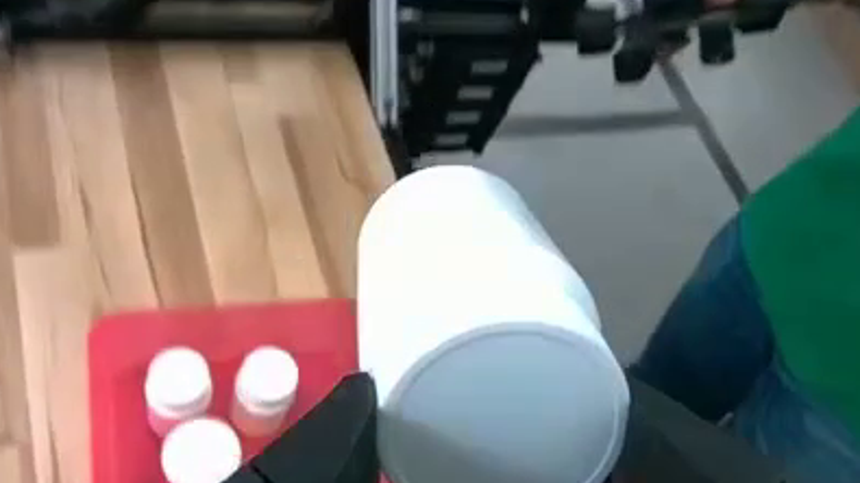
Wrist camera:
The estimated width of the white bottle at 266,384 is 1.5 inches.
